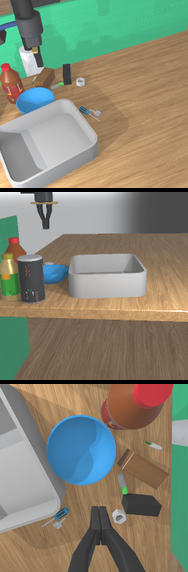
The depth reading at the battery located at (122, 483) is 293 mm.
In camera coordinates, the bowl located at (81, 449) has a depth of 273 mm.
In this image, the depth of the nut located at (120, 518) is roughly 338 mm.
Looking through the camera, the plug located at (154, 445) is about 270 mm away.
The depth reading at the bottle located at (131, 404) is 132 mm.
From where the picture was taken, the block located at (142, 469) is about 247 mm away.
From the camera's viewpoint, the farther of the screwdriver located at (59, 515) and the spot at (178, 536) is the spot at (178, 536).
